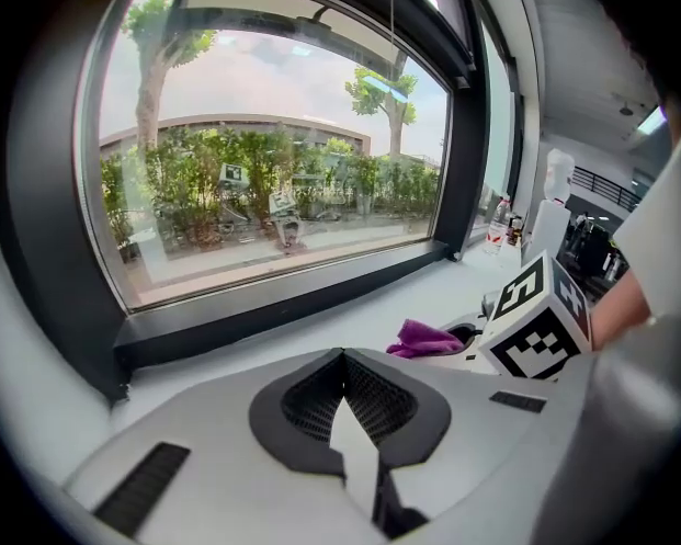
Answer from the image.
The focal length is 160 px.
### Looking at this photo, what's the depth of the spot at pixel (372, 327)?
~274 millimetres

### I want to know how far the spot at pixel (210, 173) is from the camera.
~185 millimetres

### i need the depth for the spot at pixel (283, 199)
~266 millimetres

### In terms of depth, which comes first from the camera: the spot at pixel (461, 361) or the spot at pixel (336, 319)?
the spot at pixel (461, 361)

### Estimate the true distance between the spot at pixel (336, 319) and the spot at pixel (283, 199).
~230 millimetres

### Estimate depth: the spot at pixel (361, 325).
~276 millimetres

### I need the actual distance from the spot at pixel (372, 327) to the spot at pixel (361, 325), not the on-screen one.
~19 millimetres

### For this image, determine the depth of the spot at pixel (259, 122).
~185 millimetres

